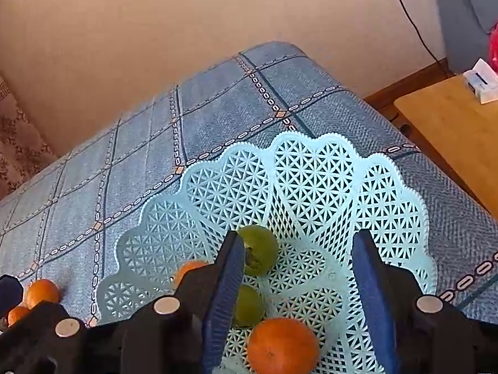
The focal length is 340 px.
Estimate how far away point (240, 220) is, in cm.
25.8
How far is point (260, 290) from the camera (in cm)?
21.8
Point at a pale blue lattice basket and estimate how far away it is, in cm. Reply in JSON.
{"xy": [315, 192], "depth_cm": 23.9}
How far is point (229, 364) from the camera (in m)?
0.184
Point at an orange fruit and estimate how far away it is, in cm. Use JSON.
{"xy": [280, 349], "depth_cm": 15.3}
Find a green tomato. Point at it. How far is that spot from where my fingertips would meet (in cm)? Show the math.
Where the fingertips would meet: at (300, 246), depth: about 12.9 cm
Green tomato: at (262, 248), depth: about 21.0 cm
Forward = object depth - fingertip depth = 21.0 - 12.9 = 8.1 cm
Right of the fingertips: about -2.4 cm
Down from the fingertips: about 2.4 cm
Total distance = sqrt(forward^2 + right^2 + down^2) = sqrt(8.1^2 + (-2.4)^2 + 2.4^2) = 8.8 cm
